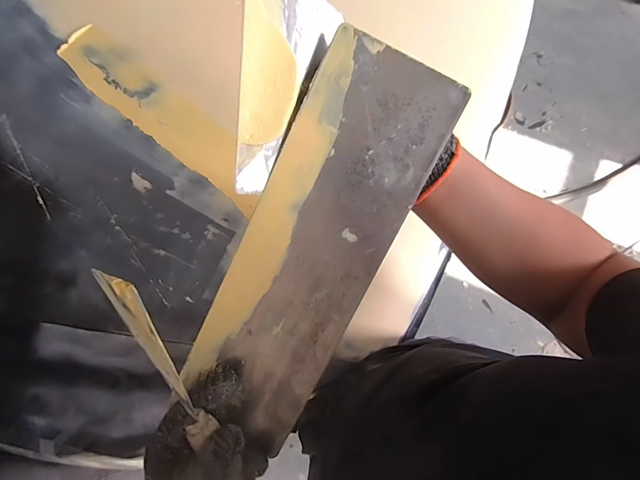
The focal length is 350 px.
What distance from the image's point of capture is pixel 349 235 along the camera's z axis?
0.831 feet

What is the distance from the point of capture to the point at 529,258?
310 millimetres

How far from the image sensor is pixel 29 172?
521 millimetres

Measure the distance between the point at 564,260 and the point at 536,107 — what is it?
1689 mm

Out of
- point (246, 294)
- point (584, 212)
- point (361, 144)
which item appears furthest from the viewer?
point (584, 212)

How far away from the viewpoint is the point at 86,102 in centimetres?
55.0

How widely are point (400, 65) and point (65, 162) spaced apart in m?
0.529

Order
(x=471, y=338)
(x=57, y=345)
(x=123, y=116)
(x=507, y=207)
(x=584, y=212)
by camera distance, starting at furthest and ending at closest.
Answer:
(x=584, y=212) → (x=471, y=338) → (x=123, y=116) → (x=57, y=345) → (x=507, y=207)

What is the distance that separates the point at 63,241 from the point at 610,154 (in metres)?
2.001

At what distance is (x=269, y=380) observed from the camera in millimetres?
275

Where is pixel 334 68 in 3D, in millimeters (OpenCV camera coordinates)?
(10, -115, 233)

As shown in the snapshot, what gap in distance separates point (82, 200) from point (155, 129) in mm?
150

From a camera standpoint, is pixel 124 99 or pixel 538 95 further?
pixel 538 95

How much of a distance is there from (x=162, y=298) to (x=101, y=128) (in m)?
0.285

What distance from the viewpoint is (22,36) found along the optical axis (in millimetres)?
579

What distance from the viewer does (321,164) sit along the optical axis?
24.5 centimetres

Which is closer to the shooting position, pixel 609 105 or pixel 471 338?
pixel 471 338

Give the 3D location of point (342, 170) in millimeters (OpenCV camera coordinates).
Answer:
(16, -49, 245)

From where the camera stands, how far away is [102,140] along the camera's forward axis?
1.755 feet

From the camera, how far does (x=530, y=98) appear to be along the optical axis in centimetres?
166.9

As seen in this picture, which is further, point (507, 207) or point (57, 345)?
point (57, 345)

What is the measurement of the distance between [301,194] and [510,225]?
0.597 feet

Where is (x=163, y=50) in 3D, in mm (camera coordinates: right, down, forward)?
(-258, -312, 576)
